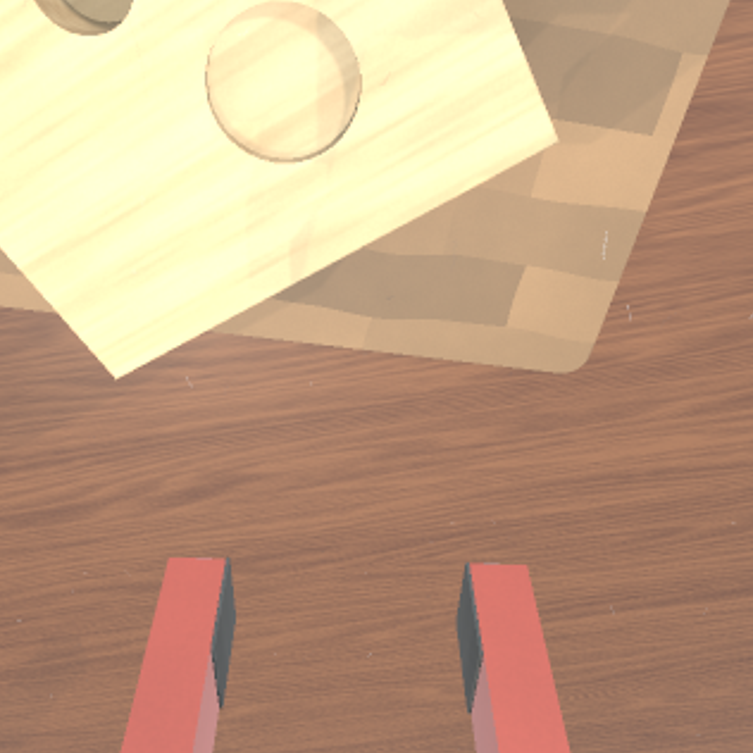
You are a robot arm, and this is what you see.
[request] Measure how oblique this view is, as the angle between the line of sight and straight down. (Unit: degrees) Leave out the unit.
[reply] 33
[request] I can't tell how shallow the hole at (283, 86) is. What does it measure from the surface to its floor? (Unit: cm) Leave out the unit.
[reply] 0.4
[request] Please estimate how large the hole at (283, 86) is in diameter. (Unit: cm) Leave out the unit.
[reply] 3.2
